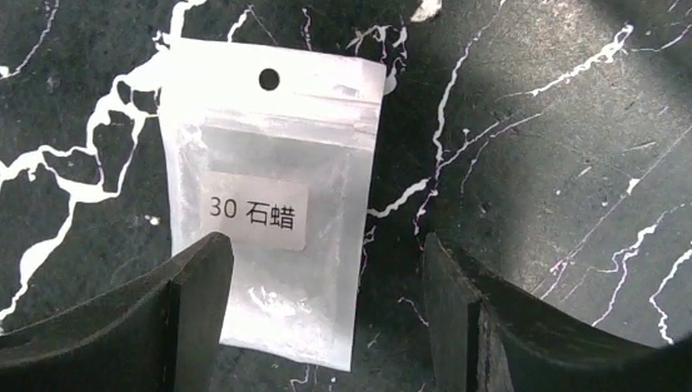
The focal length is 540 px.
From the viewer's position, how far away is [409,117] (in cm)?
14.2

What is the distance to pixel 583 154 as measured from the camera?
13.7 centimetres

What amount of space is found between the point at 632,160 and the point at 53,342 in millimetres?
131

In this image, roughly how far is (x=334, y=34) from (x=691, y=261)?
0.111m

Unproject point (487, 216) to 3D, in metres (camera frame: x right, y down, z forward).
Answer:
(0.038, 0.005, 0.147)

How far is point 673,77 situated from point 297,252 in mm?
108

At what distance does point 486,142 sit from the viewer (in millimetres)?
140

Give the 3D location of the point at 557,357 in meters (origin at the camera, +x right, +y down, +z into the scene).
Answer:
(0.023, 0.017, 0.058)

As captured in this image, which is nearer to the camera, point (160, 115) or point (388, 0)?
point (388, 0)

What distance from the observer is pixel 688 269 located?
0.468 feet

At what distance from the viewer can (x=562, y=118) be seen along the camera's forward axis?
135 millimetres

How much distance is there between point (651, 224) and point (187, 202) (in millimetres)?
128

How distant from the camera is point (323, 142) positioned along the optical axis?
0.478ft

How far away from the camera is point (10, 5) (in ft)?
0.494

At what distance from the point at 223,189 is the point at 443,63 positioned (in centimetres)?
7.1

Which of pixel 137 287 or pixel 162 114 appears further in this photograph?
pixel 162 114

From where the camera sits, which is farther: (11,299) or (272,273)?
(11,299)

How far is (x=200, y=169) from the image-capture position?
6.10 inches

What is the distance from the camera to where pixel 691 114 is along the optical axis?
12.9 centimetres

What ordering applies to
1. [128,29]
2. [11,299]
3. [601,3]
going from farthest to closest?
[11,299], [128,29], [601,3]

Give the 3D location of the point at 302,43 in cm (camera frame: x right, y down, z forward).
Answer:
(-1.1, -4.0, 14.0)

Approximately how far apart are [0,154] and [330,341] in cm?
11.7

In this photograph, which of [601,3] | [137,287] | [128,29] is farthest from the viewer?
[128,29]
